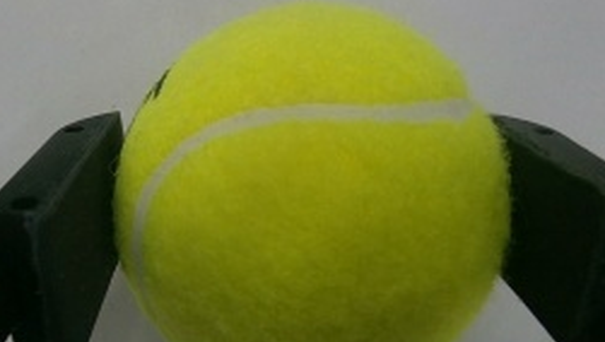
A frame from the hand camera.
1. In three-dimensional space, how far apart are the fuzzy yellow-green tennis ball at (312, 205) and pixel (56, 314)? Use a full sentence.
In the real scene, the fuzzy yellow-green tennis ball at (312, 205) and pixel (56, 314) are separated by 41 millimeters, point to point.
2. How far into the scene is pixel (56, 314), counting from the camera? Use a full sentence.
Measured from the camera, pixel (56, 314) is 73 millimeters away.
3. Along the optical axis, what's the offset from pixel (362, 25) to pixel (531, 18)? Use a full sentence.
The difference in camera distance, pixel (531, 18) minus pixel (362, 25), is 66 millimeters.
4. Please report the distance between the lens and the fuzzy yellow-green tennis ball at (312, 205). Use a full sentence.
From the viewpoint of this photo, the fuzzy yellow-green tennis ball at (312, 205) is 71 millimeters away.
